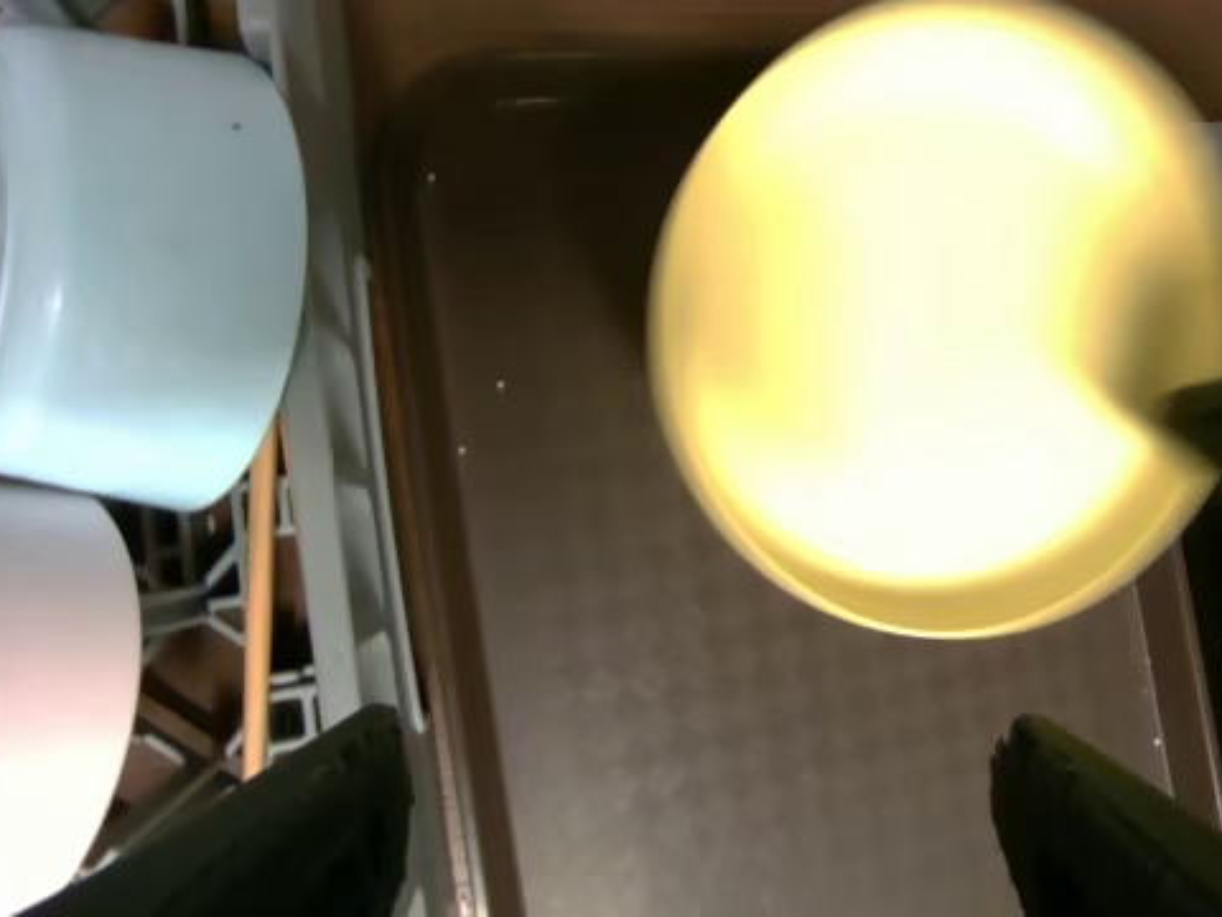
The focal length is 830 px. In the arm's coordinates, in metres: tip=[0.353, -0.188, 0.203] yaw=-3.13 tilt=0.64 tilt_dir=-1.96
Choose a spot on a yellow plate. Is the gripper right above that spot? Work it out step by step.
Yellow plate: pixel (945, 291)
Going straight down, the gripper lands at: (540, 622)
Gap right in the picture ≈ 0.115 m
Gap up in the picture ≈ 0.107 m
Picture right, in the arm's axes = (cos(yaw), sin(yaw)) = (cos(-3.13), sin(-3.13)) = (-1.000, -0.012)
Picture up, in the arm's axes = (-sin(yaw), cos(yaw)) = (0.012, -1.000)
Move = gap right · picture right + gap up · picture up = 0.115 · (-1.000, -0.012) + 0.107 · (0.012, -1.000) = (-0.114, -0.108) m
New position = tip + move = (0.353, -0.188) + (-0.114, -0.108) = (0.239, -0.296) m
Length of the move = √((-0.114)² + (-0.108)²) = 0.157 m
Lined up (within 0.02 m)? 0.157 ≥ 0.02, so no
